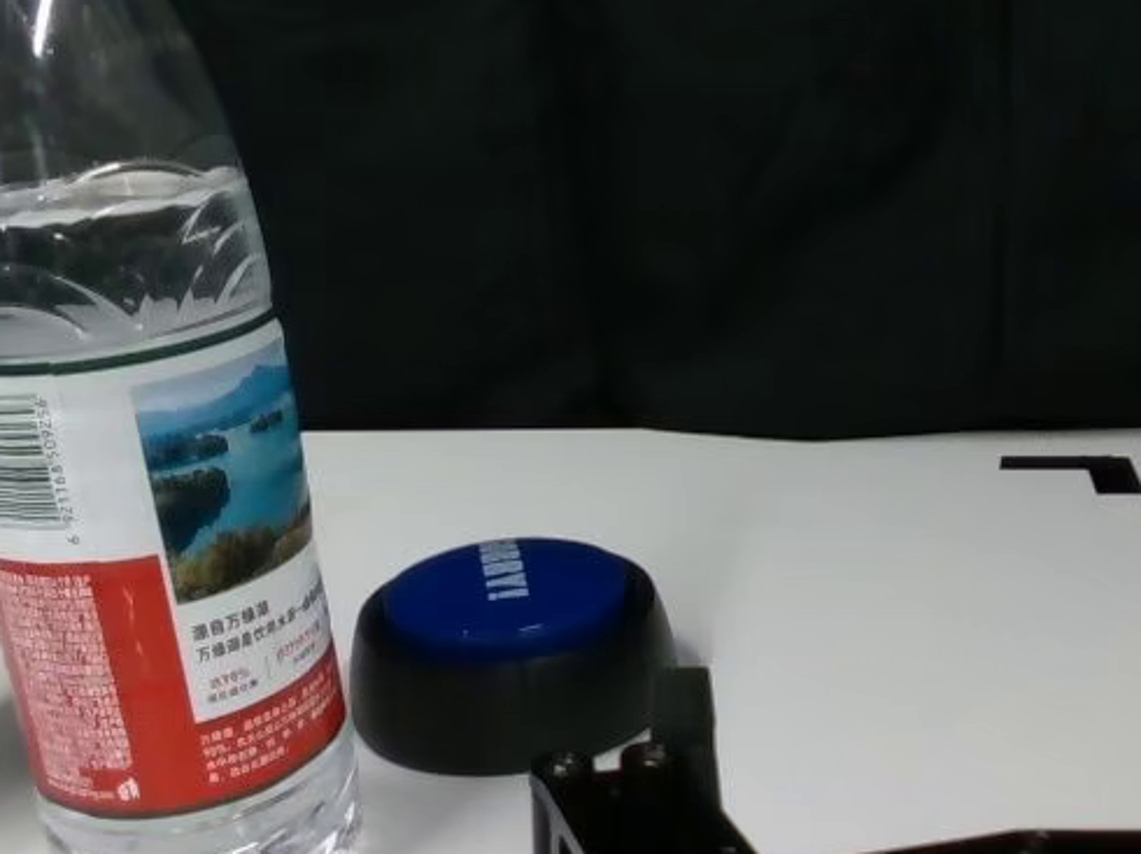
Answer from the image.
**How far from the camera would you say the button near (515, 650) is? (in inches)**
13.4in

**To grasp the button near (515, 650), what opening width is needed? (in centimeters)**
8.2cm

